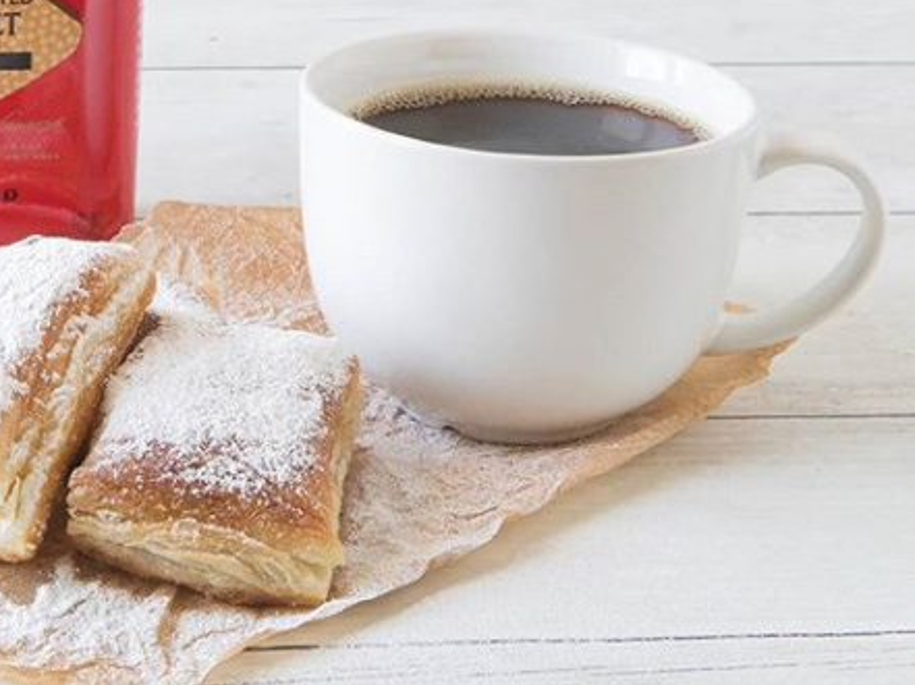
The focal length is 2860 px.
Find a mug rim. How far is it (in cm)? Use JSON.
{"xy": [528, 34], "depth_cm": 76.3}
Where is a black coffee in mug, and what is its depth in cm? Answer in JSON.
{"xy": [530, 121], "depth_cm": 73.8}
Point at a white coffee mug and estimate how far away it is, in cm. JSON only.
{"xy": [542, 237], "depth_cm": 67.5}
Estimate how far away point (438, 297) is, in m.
0.687
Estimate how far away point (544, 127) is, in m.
0.735
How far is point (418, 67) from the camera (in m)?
0.755
